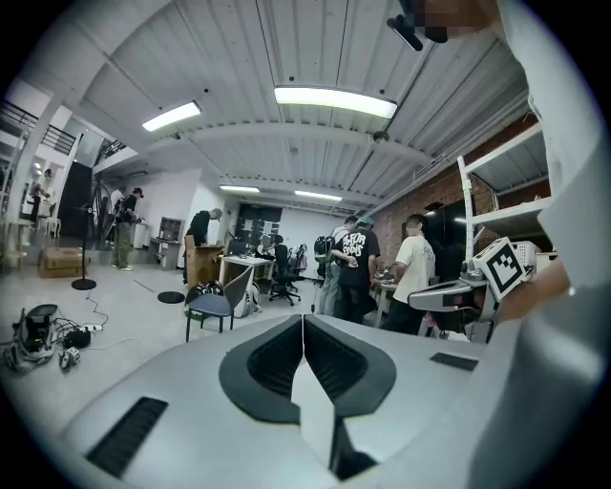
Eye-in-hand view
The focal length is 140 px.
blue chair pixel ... (209, 306)
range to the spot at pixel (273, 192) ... 4.26m.
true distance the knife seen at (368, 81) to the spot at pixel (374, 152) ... Knife not found.
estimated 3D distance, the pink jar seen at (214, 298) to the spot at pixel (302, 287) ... Not found.
